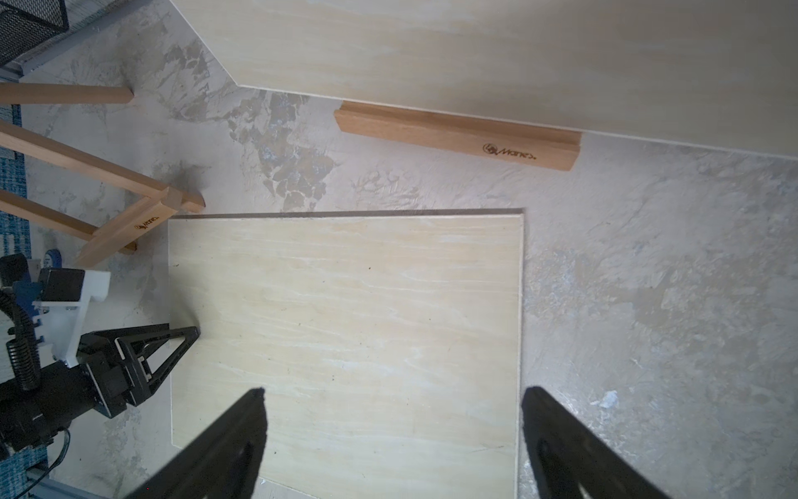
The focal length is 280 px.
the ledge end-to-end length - 19.0 cm
